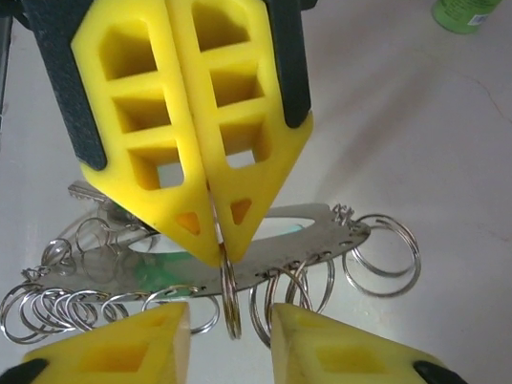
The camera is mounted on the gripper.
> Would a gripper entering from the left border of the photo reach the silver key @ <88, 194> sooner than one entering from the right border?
Yes
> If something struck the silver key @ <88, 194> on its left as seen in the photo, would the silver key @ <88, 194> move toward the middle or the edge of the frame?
The middle
